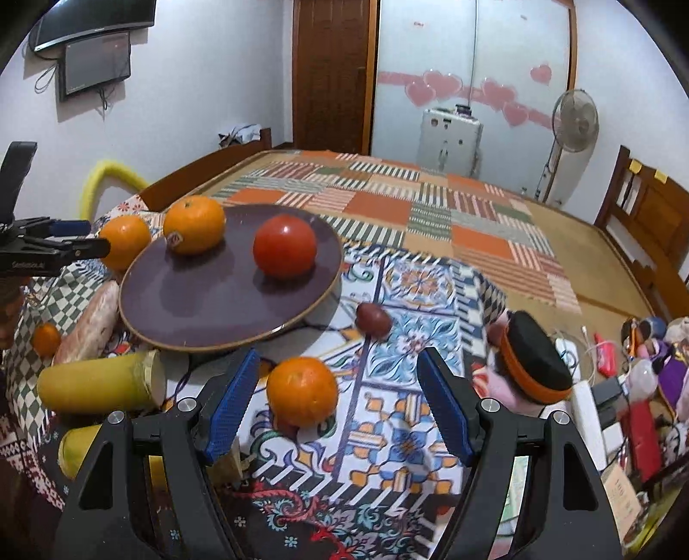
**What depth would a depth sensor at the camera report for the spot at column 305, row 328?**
7.1 inches

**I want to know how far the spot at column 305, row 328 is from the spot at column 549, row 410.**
15.6 inches

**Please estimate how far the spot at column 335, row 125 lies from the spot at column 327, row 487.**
111.0 inches

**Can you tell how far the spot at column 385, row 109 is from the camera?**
64.8 inches

